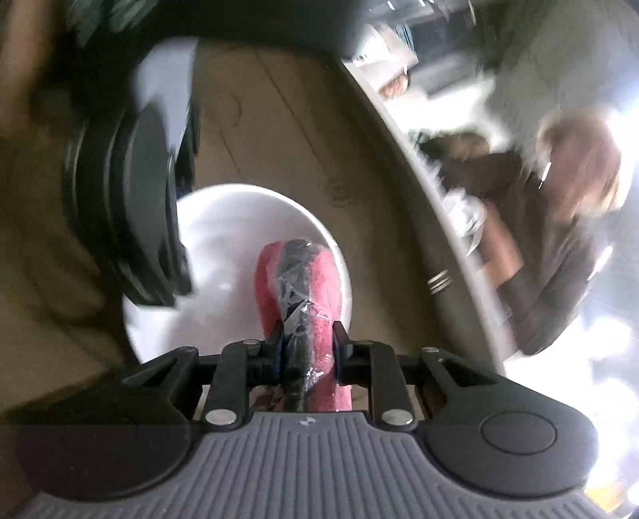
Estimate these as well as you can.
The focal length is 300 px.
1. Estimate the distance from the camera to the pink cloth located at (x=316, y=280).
It's 146mm away.
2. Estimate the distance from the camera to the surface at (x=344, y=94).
It's 387mm away.
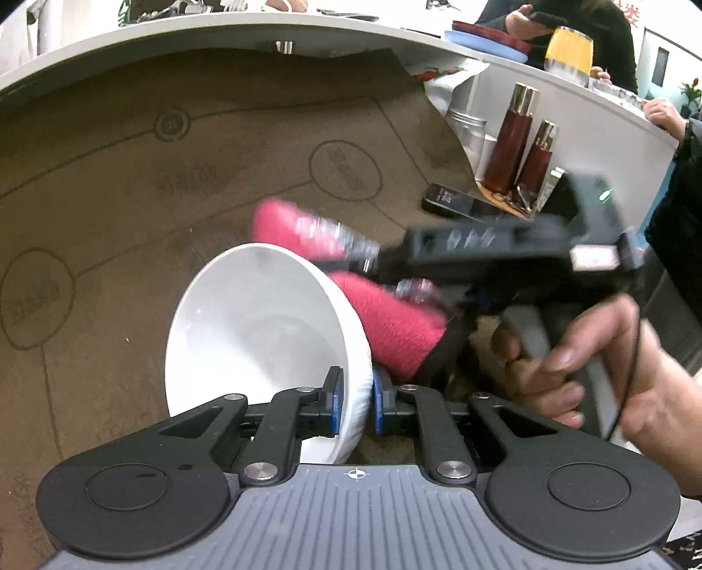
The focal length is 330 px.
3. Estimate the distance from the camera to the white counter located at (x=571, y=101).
It's 375mm away.
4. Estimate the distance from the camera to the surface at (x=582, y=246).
It's 140mm away.
